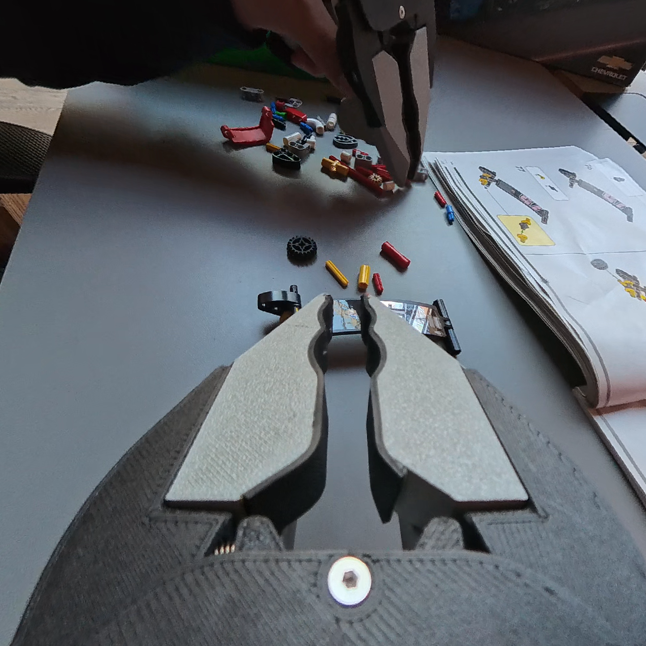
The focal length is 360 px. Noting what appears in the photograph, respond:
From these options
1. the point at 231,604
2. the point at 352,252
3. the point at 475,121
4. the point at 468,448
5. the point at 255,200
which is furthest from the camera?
the point at 475,121

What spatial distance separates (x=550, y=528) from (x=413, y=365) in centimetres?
4.6

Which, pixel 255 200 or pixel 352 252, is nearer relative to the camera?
pixel 352 252

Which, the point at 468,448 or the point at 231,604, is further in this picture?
the point at 468,448

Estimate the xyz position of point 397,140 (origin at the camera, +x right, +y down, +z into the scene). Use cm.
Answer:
(5.7, -13.6, 26.9)

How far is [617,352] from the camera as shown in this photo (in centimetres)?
19.8

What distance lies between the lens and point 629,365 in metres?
0.195

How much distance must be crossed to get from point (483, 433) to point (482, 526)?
21 mm

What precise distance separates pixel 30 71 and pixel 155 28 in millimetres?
110

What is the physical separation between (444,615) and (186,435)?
0.057 metres

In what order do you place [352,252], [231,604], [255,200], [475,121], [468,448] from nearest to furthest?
1. [231,604]
2. [468,448]
3. [352,252]
4. [255,200]
5. [475,121]

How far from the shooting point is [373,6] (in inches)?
8.42

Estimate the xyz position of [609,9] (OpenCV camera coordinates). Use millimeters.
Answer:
(362, -393, 437)

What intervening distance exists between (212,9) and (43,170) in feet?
0.564

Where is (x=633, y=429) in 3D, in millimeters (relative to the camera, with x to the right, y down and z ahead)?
(179, 61, 192)

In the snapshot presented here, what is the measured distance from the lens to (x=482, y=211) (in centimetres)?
28.4

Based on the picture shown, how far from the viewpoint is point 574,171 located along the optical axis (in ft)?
1.133

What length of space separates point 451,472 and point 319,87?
0.448m

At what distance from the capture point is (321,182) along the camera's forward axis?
12.22 inches

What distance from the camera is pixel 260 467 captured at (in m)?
0.070

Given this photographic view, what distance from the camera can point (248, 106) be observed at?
14.70 inches

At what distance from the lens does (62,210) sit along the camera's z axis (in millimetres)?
272

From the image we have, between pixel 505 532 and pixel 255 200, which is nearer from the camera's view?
pixel 505 532
